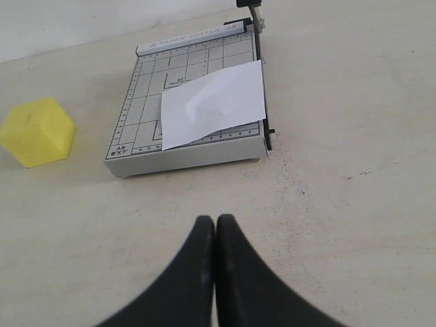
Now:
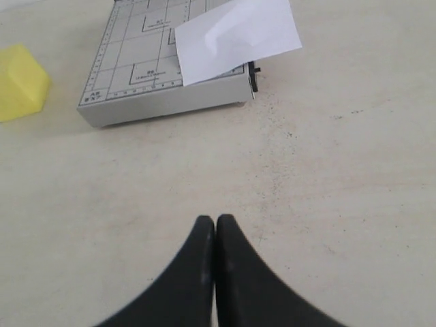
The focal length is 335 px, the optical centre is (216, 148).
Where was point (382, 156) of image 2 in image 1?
[390, 218]
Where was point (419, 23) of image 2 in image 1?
[422, 88]
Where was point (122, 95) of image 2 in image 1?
[146, 151]
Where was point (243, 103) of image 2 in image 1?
[258, 159]
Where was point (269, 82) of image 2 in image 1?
[282, 139]
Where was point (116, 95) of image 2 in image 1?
[140, 150]
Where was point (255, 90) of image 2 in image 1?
[269, 148]
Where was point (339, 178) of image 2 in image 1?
[350, 238]
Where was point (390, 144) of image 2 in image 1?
[396, 206]
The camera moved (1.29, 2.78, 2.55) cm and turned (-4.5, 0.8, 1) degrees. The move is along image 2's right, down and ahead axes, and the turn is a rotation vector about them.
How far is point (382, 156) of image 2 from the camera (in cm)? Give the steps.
Match in image 1: (390, 218)
Lens distortion: small
Corrected for the turn = (390, 218) rotated by (4.5, -0.8, -1) degrees = (383, 188)
Disparity in y = 188 - 156 = 32 px
Pixels from centre = 188 - 148 = 40 px
Depth = (focal length · move down - pixels from centre · move ahead) / disparity = (335 · 2.78 - 40 · 2.55) / 32 = (931.3 - 102) / 32 = 829.3 / 32 = 25.9 cm
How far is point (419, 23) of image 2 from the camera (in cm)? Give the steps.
Match in image 1: (422, 88)
Lens distortion: small
Corrected for the turn = (422, 88) rotated by (4.5, -0.8, -1) degrees = (418, 57)
Disparity in y = 57 - 23 = 34 px
Pixels from centre = 57 - 148 = -91 px
Depth = (focal length · move down - pixels from centre · move ahead) / disparity = (335 · 2.78 - (-91) · 2.55) / 34 = (931.3 - (-232.05)) / 34 = 1163.35 / 34 = 34.2 cm
